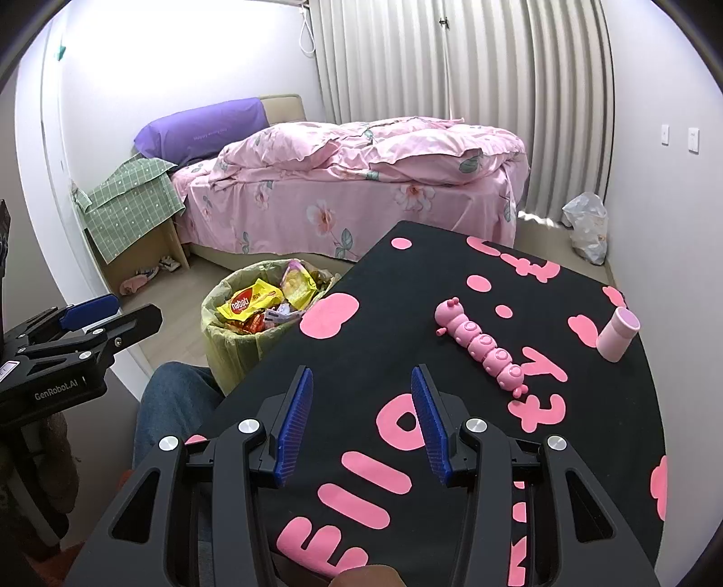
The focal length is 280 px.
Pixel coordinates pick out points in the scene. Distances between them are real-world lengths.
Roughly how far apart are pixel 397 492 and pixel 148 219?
71.36 inches

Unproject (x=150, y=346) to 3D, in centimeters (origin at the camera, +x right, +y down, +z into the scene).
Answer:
(-105.0, 21.0, 108.4)

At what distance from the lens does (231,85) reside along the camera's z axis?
160.7 centimetres

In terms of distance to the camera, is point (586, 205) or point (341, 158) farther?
point (586, 205)

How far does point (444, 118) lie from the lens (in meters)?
1.91

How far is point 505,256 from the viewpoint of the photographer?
48.8cm

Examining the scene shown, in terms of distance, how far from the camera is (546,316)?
0.36 meters

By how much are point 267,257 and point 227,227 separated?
296 mm

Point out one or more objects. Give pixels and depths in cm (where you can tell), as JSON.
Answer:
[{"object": "white plastic bag", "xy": [585, 228], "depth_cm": 131.0}, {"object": "yellow-green bag", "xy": [235, 343], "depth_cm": 35.6}, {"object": "pink caterpillar toy", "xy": [481, 346], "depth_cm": 28.6}, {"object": "black table", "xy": [384, 343], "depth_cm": 32.1}, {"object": "pink cup", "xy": [617, 334]}]

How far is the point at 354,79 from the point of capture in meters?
2.05

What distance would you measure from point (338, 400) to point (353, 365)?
0.148 ft

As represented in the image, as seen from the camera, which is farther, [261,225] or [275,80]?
[275,80]

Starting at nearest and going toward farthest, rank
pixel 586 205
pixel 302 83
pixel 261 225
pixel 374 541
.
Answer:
pixel 374 541 < pixel 261 225 < pixel 586 205 < pixel 302 83

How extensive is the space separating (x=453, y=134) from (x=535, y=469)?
0.63m

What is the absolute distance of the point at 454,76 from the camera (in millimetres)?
1617

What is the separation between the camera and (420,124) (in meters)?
1.11

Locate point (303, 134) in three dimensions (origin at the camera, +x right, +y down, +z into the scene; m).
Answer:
(-0.175, -0.505, 0.709)

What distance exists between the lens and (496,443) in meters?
0.07
